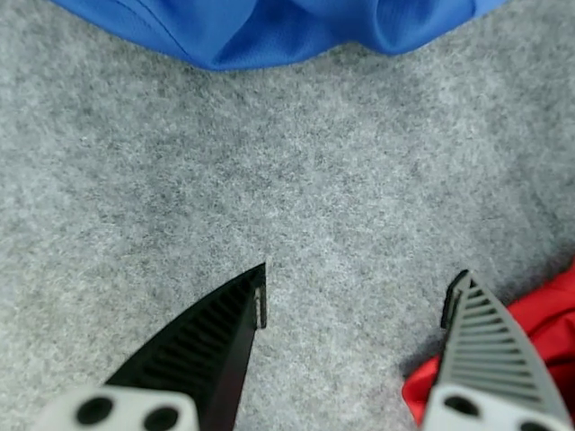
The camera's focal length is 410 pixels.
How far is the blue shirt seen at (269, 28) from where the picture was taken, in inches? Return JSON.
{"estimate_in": 5.5}
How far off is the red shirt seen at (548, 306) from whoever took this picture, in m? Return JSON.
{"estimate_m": 0.169}
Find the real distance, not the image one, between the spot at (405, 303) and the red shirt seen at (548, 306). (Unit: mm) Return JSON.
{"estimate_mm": 57}
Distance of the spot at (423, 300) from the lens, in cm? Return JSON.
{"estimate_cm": 17.6}
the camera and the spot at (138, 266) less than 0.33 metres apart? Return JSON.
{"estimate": true}
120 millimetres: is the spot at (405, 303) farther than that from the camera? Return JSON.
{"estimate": true}
